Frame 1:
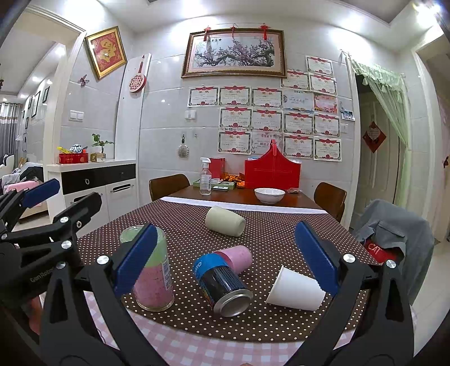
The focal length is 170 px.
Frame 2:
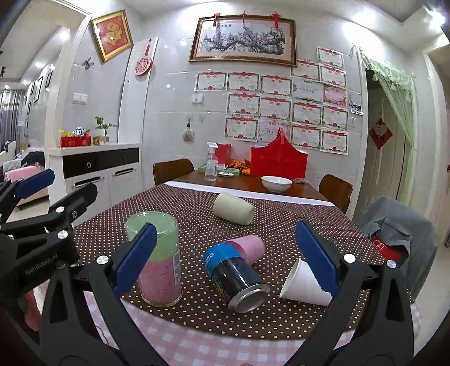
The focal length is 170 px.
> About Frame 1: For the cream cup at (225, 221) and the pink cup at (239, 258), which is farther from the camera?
cream cup
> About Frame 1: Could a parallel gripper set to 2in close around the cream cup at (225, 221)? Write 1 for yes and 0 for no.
0
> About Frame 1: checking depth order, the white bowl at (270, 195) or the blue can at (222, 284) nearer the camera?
blue can
